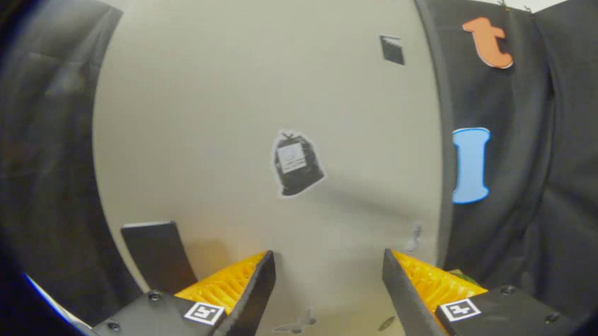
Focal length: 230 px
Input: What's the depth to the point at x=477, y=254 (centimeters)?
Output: Roughly 64.7 cm
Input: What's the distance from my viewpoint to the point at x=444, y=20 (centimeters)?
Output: Roughly 53.3 cm
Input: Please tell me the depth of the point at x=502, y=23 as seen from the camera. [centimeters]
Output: Roughly 41.9 cm
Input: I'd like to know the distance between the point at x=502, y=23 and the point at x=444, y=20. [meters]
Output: Roughly 0.253 m
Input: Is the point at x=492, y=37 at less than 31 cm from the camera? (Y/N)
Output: N
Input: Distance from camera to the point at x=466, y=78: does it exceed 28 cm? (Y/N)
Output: Y
